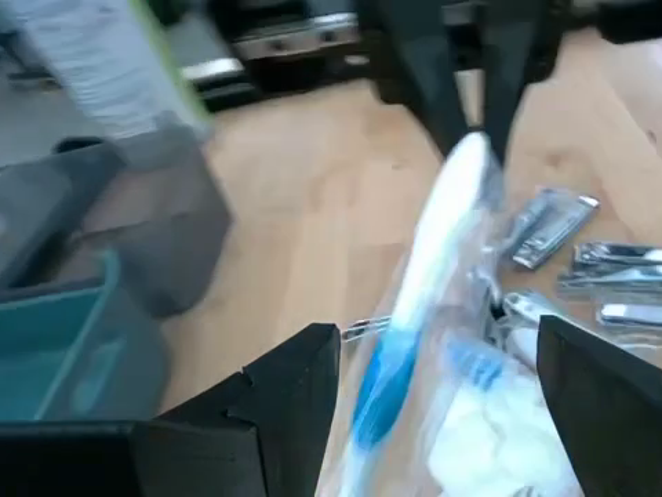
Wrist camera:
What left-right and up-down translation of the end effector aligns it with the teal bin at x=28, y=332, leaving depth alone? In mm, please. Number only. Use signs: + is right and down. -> -268, 102
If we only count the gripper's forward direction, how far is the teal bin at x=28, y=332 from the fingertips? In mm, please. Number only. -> 175
